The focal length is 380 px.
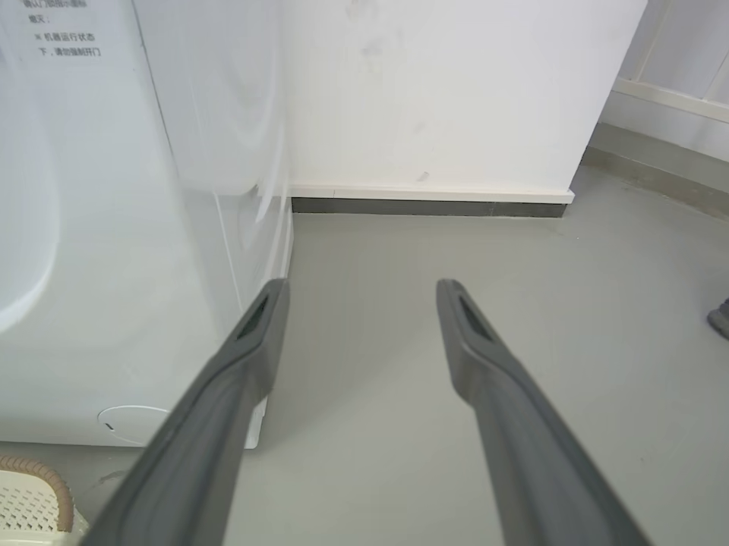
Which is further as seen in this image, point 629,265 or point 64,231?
point 629,265

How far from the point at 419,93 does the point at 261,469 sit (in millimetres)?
739

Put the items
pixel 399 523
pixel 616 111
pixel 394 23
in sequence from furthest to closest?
pixel 616 111
pixel 394 23
pixel 399 523

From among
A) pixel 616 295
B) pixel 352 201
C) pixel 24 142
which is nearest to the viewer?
pixel 24 142

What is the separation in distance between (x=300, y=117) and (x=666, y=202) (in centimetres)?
107.3

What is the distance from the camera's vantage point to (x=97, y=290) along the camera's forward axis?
0.278 meters

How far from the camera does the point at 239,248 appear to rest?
1.224 feet

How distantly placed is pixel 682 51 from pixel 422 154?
99.9 cm

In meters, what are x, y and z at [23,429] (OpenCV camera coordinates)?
(-0.411, 0.190, 0.429)

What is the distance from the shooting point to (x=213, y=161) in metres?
0.288

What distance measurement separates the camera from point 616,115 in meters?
1.360

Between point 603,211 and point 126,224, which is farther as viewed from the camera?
point 603,211

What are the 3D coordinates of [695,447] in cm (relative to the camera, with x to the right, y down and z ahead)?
(48.4, 25.6, 53.7)

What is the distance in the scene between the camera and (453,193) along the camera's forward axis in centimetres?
91.0

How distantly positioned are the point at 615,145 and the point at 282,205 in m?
1.194

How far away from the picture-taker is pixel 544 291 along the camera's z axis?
0.773 metres

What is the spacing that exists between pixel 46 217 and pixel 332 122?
65.2 centimetres

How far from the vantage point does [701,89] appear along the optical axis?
115.4 centimetres

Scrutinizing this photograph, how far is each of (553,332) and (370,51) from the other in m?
0.640

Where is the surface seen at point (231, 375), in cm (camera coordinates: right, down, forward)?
(-2.8, 2.1, 7.8)

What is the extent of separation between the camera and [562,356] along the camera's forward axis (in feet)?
2.125

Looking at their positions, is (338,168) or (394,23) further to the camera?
(338,168)

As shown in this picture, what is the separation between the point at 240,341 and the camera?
8.7 centimetres
